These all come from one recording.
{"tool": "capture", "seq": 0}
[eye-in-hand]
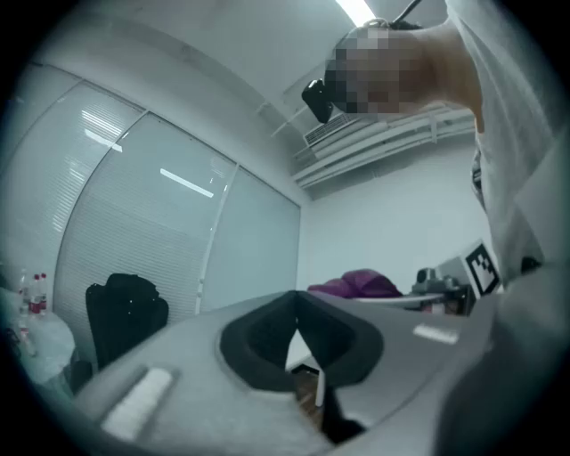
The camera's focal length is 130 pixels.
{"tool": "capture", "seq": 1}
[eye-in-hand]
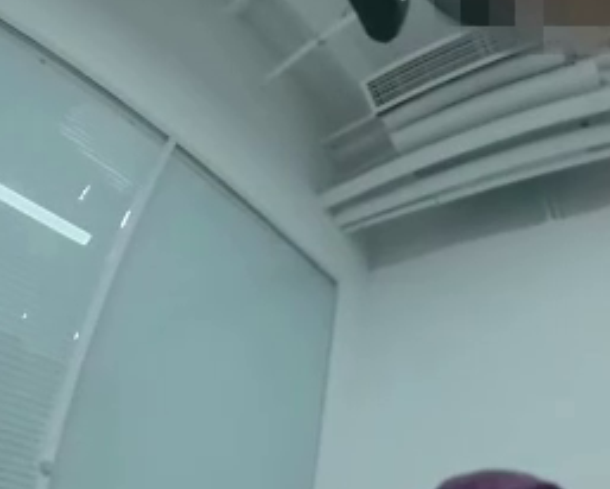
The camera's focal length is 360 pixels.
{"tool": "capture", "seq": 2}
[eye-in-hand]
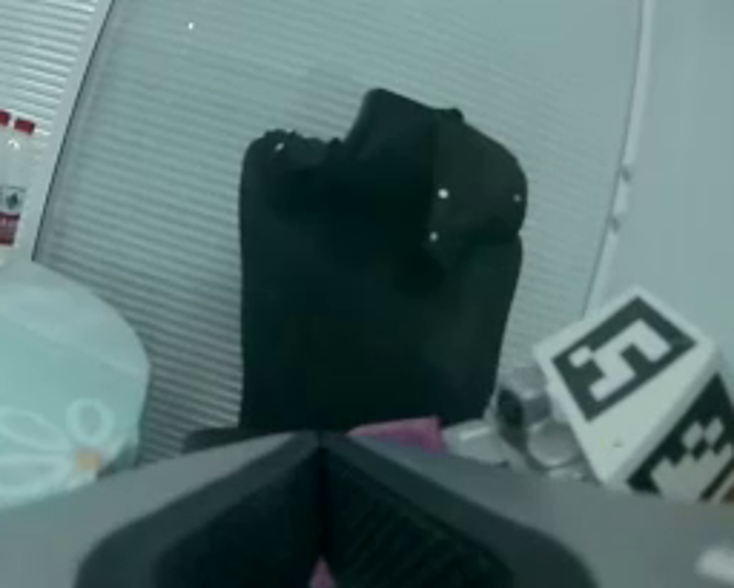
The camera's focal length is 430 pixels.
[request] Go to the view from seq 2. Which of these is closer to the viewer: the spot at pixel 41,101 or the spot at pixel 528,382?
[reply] the spot at pixel 528,382
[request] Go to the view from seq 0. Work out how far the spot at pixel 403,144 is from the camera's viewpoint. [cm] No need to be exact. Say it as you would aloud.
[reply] one hundred fourteen centimetres
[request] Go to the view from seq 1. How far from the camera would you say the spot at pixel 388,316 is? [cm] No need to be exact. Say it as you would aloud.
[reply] one hundred ninety-three centimetres
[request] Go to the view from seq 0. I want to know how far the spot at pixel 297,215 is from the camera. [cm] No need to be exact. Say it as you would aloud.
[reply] one hundred ninety-six centimetres
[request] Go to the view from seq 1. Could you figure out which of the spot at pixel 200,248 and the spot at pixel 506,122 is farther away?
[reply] the spot at pixel 506,122
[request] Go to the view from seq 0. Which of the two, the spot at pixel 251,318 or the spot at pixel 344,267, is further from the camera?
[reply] the spot at pixel 344,267
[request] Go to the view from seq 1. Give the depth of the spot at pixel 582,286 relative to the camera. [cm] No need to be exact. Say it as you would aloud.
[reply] one hundred forty-two centimetres
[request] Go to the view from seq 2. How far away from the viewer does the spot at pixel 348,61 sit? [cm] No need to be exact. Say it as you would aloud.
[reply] seventy-four centimetres
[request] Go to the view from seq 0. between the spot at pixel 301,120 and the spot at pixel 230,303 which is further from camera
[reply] the spot at pixel 301,120
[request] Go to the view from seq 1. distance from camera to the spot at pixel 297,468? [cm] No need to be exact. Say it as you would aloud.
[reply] one hundred thirty centimetres
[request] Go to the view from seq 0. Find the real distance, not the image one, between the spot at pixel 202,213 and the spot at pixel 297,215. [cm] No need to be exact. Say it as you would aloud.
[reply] one hundred twenty-six centimetres
